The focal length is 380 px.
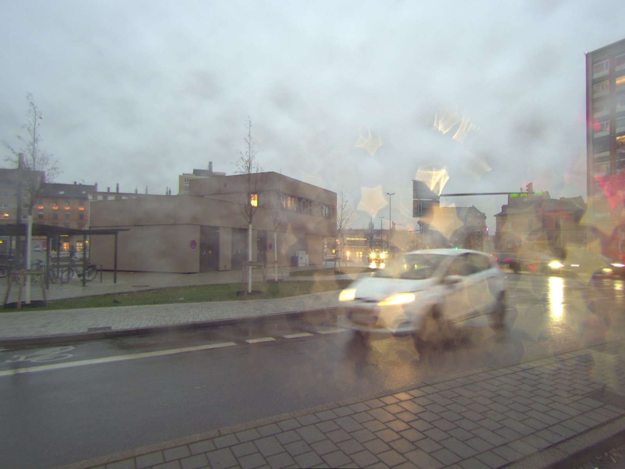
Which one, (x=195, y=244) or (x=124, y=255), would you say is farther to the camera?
(x=124, y=255)

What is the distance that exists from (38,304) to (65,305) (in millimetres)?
983

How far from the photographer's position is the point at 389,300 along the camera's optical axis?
625 cm

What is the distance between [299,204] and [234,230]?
9319mm

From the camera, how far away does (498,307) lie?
24.8ft

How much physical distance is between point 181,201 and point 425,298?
2011 cm

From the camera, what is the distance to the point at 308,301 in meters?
9.79

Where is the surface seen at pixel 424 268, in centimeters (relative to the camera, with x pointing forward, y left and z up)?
(639, -188, -55)

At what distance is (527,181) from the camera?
27697 millimetres

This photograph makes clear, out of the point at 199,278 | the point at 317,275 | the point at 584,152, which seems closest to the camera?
the point at 199,278

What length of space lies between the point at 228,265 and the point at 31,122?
1602 centimetres

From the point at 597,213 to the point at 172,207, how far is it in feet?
251

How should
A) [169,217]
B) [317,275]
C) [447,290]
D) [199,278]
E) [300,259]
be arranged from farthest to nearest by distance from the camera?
[300,259]
[169,217]
[317,275]
[199,278]
[447,290]

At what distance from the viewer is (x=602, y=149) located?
6869 cm

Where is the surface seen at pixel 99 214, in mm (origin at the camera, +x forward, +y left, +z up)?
(26830, 14403, 1311)

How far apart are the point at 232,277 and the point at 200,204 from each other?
18.6 ft

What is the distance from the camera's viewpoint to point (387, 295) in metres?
6.28

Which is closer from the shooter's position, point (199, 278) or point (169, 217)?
point (199, 278)

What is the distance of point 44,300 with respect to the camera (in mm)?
12197

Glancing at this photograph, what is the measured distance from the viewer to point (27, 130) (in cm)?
1157

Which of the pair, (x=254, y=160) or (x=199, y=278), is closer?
(x=254, y=160)

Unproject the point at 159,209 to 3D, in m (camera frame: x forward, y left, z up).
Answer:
(23.35, 9.09, 1.41)

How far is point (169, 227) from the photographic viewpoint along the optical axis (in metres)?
23.9
